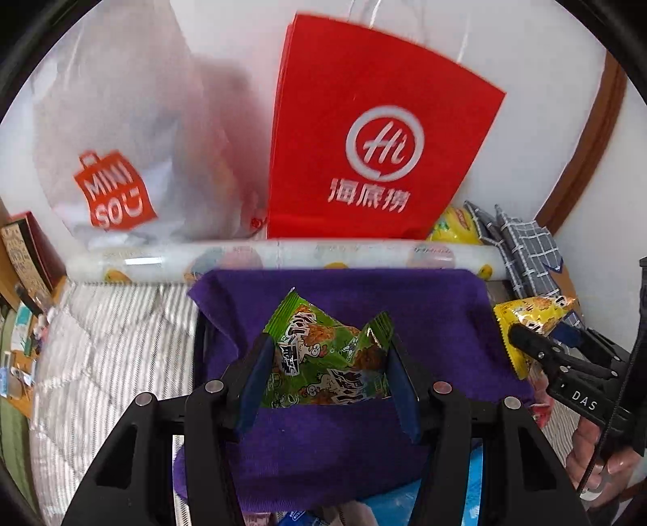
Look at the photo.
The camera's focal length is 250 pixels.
From the lens, pixel 311,260 is about 252 mm away.
Depth comparison of pixel 433,172 and pixel 144,371: the farther is pixel 433,172.
The camera sees pixel 262,321 at a depth of 233 mm.
The camera sees pixel 391,106 at a depth of 193 mm.
